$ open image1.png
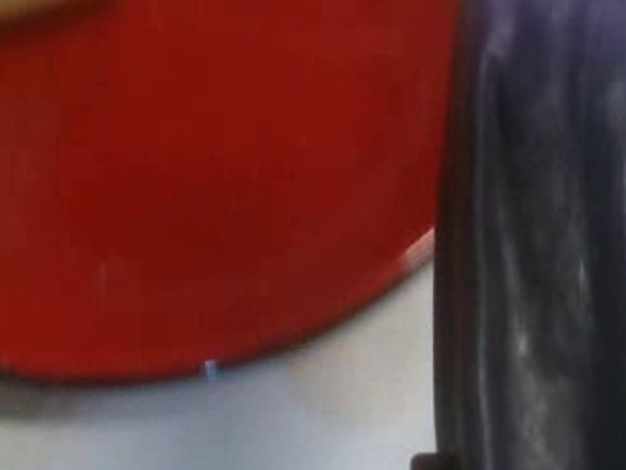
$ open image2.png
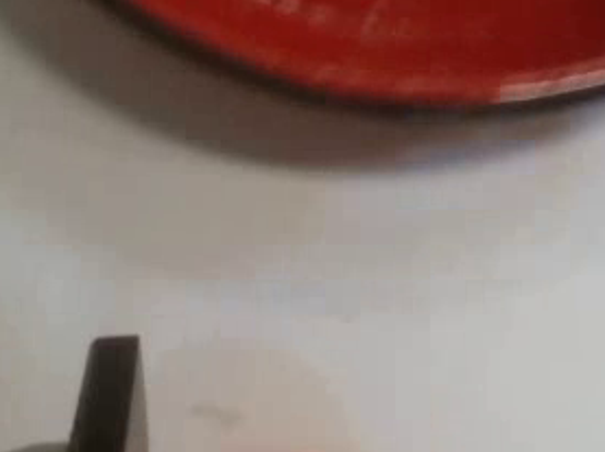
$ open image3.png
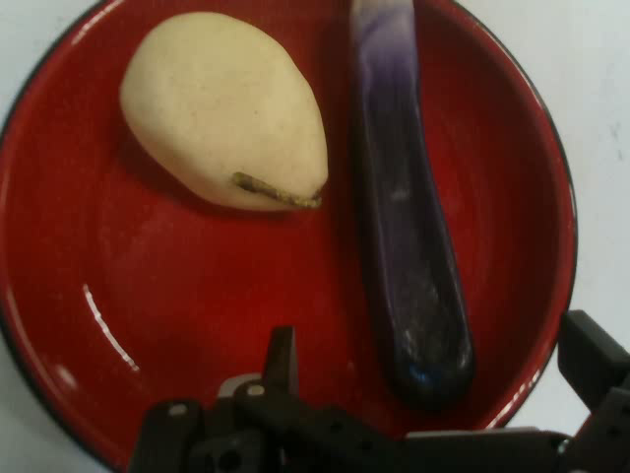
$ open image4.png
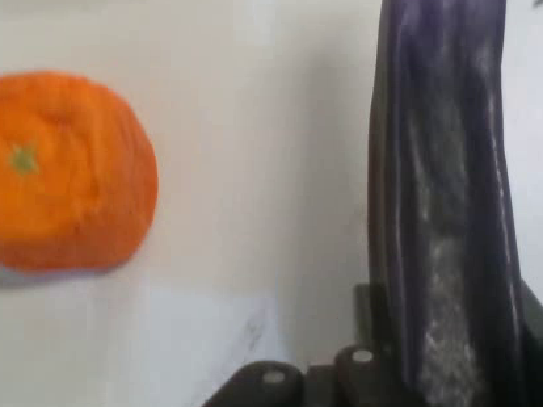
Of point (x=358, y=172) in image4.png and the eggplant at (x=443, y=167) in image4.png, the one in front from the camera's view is the eggplant at (x=443, y=167) in image4.png.
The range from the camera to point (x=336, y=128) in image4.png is 11 inches.
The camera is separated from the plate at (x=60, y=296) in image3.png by 10 inches.
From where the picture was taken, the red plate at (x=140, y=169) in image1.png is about 14 inches away.
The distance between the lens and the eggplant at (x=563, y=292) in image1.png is 7 inches.
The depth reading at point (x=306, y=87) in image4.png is 11 inches.
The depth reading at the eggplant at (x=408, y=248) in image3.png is 10 inches.
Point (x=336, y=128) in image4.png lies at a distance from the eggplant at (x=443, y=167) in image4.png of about 5 inches.
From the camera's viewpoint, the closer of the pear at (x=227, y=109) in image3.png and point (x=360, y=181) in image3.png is the pear at (x=227, y=109) in image3.png.
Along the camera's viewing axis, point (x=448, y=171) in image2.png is 13 inches out.
